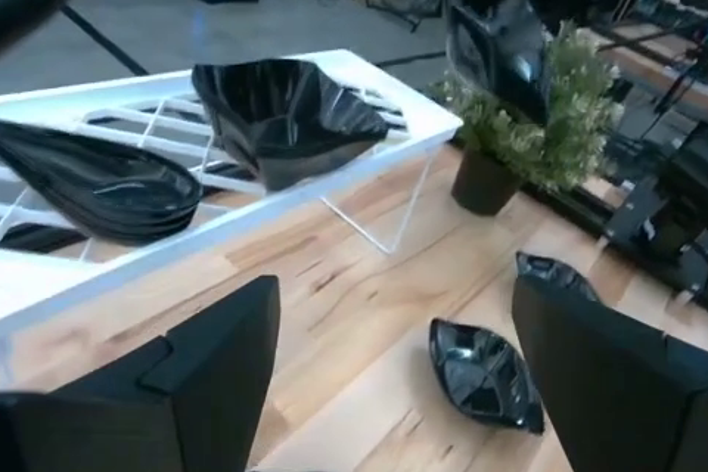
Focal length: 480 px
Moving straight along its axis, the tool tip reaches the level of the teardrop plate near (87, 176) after 10 centimetres.
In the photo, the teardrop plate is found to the left of the gripper.
